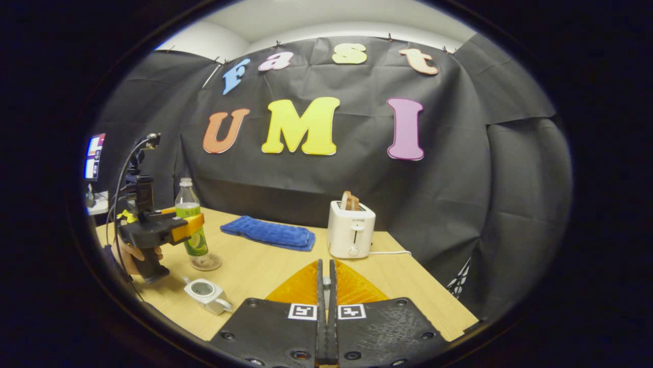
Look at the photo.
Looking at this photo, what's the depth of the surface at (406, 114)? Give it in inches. That's 22.6 in.
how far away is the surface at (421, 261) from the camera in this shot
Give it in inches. About 22.2 in.
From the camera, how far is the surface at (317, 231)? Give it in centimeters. It's 66.9 cm away.
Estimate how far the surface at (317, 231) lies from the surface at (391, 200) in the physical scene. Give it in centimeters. Around 33.9 cm.
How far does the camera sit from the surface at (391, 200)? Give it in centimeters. That's 63.6 cm.
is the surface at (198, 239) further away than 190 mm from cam yes
